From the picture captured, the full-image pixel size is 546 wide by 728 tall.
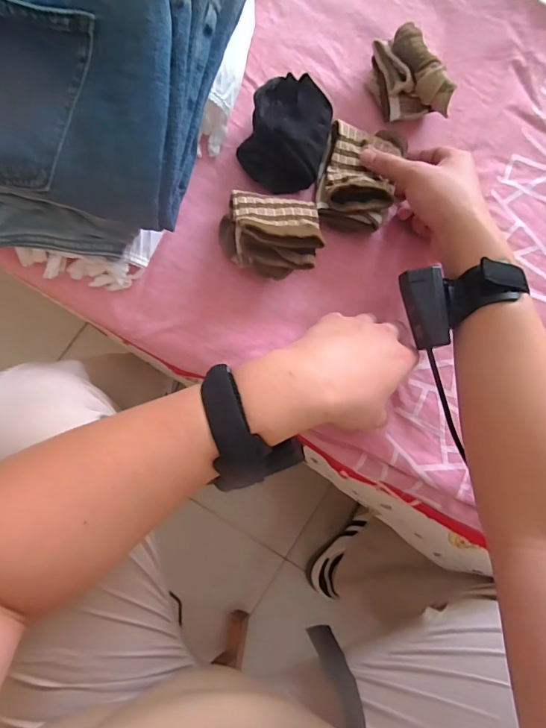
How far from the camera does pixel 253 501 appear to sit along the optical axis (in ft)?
3.048

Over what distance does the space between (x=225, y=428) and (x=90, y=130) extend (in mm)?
236

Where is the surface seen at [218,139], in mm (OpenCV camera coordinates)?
(-54, -222, 433)

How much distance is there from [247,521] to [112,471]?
0.723 m

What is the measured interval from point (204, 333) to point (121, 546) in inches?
8.06

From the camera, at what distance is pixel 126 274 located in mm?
404

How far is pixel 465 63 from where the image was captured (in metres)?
0.494

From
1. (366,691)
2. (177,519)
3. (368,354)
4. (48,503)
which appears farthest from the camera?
(177,519)

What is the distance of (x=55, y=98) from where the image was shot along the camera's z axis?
0.315 metres

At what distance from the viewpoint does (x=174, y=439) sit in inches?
10.58

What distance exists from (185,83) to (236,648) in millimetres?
956

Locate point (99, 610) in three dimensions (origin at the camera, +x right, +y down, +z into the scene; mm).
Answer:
(-142, 202, 358)

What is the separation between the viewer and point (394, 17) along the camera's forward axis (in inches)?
18.93

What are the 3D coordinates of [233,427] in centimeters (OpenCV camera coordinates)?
(-2.5, 3.9, 27.4)

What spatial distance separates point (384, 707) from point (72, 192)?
568mm

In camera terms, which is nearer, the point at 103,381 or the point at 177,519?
the point at 103,381

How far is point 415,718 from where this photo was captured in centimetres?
43.5

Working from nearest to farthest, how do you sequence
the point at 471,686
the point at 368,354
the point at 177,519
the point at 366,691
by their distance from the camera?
the point at 368,354
the point at 471,686
the point at 366,691
the point at 177,519

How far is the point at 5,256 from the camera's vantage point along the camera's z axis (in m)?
0.403

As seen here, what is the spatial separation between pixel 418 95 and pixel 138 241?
31.8 centimetres

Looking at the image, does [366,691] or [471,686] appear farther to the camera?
[366,691]

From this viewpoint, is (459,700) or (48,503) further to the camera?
(459,700)

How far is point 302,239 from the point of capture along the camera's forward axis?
0.392m
